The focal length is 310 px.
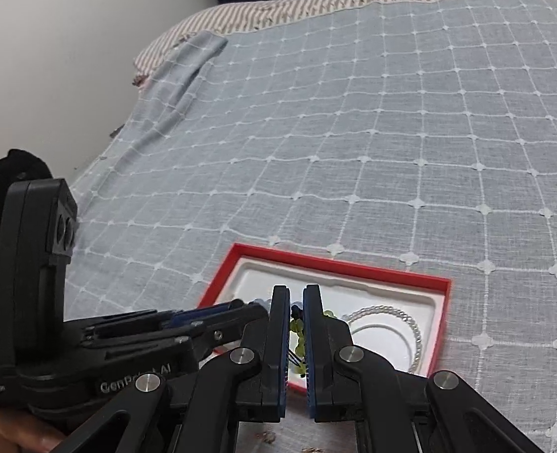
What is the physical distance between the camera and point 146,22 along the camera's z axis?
1.603 meters

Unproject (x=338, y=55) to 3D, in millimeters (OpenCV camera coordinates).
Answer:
(136, -403, 630)

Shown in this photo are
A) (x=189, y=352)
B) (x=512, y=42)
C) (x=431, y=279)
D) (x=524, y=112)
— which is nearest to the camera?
(x=189, y=352)

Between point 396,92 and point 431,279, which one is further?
point 396,92

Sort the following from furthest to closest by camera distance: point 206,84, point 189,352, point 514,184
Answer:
point 206,84 → point 514,184 → point 189,352

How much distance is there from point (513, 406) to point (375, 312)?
131 millimetres

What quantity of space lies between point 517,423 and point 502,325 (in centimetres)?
8.2

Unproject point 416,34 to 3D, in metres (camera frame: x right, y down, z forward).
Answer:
(0.298, -0.422, 0.524)

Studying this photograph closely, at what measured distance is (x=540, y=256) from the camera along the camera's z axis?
0.199 m

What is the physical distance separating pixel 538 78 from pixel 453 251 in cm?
41.8

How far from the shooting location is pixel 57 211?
4.27 inches

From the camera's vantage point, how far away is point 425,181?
315mm

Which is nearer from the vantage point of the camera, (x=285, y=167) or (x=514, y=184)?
(x=514, y=184)

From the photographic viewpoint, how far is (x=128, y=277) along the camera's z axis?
386 mm

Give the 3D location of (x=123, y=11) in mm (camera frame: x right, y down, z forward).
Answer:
(-1041, -1374, 1428)

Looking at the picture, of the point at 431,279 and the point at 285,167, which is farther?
the point at 285,167

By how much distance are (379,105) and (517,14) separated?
0.431m

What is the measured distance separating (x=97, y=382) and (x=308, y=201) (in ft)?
0.982

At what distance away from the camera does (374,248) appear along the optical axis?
0.280 m

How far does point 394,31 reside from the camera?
0.561 meters

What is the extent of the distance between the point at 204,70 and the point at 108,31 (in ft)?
4.141

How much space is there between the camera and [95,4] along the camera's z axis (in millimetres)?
1236

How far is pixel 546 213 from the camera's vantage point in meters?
0.220
